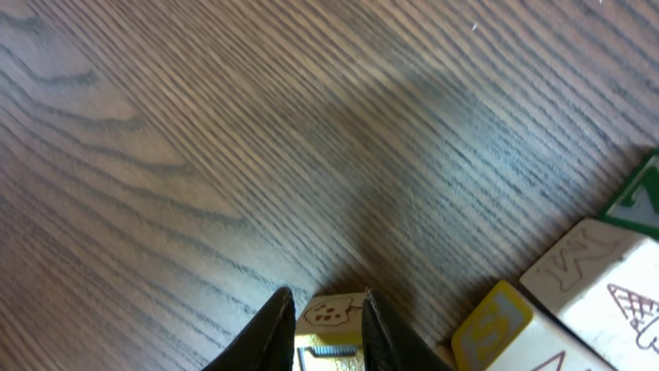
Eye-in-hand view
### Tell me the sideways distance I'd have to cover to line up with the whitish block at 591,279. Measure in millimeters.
70 to the right

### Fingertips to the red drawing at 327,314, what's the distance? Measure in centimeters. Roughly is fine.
2

